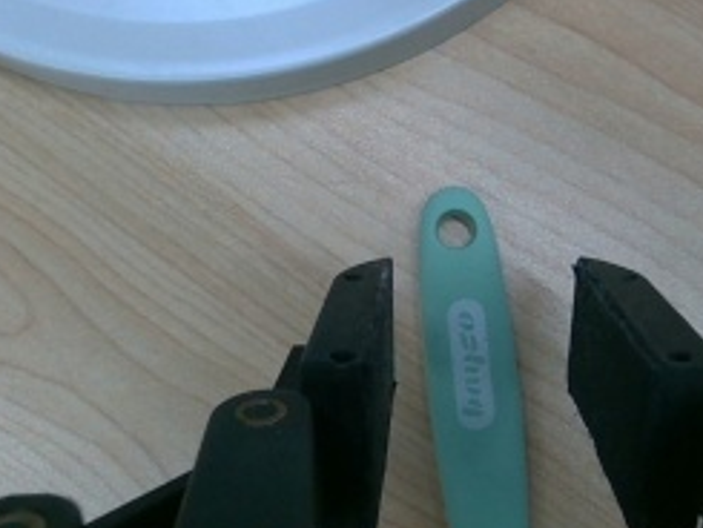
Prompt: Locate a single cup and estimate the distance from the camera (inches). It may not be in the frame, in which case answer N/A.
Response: N/A

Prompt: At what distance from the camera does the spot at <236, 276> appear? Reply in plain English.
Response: The spot at <236, 276> appears at a camera distance of 5.3 inches.

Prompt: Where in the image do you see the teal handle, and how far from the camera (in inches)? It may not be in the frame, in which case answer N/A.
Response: <477, 400>, 4.7 inches

